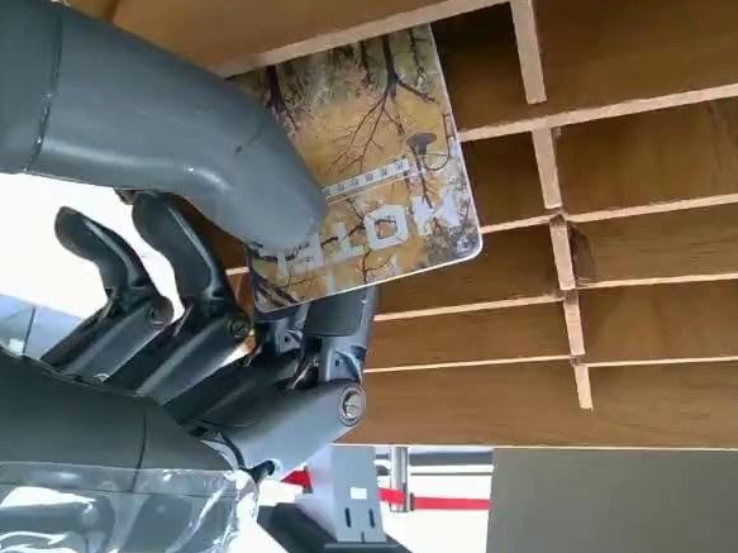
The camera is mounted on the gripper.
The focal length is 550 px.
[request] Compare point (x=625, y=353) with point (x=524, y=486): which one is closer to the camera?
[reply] Point (x=625, y=353)
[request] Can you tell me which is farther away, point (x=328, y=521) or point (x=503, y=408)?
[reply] Point (x=328, y=521)
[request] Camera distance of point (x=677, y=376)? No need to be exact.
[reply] 0.20 meters
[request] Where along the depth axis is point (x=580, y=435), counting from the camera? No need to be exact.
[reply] 0.21 meters
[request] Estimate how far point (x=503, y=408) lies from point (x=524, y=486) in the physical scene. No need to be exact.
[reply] 0.13 meters
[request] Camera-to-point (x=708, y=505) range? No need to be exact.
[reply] 0.29 meters
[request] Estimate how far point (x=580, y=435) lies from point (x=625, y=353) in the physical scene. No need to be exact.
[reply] 0.04 meters
